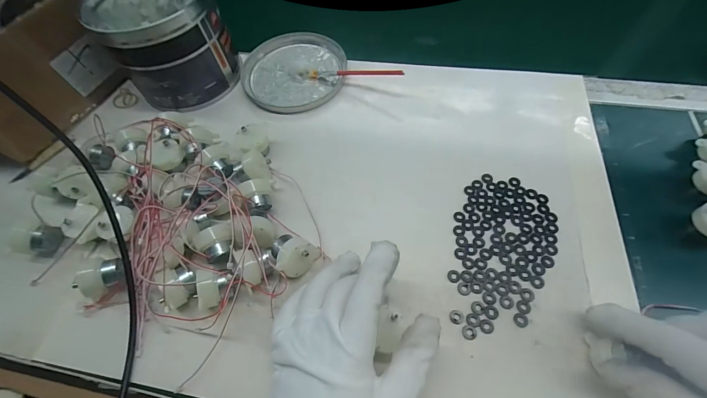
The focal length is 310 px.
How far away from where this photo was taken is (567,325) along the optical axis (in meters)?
0.23

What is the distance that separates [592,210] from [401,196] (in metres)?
0.17

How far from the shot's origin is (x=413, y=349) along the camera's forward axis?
0.19m

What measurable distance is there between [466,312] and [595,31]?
88.2cm

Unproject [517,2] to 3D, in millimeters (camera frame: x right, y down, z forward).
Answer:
(447, -533, 836)

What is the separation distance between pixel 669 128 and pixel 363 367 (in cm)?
38.6

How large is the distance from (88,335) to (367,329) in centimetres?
31.7

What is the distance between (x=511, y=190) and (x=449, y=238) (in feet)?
0.26

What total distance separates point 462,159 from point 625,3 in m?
0.74

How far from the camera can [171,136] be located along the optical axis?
323mm

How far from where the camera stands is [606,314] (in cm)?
21.3

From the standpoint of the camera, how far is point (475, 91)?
0.36 metres

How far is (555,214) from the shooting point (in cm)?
27.8

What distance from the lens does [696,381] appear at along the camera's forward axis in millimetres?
167

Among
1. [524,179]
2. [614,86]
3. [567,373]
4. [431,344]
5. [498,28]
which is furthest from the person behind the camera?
[498,28]

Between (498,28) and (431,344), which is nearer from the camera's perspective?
(431,344)

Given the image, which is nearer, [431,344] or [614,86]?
[431,344]

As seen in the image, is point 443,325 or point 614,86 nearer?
point 443,325

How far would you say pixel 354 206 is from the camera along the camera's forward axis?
0.30 metres

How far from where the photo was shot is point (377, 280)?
0.668ft

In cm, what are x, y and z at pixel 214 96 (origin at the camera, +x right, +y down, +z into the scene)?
(-16.8, -12.4, 37.6)

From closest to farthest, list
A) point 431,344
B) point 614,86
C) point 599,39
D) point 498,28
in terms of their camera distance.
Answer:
point 431,344, point 614,86, point 599,39, point 498,28

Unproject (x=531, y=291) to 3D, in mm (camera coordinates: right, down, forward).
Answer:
(144, 75, 249)
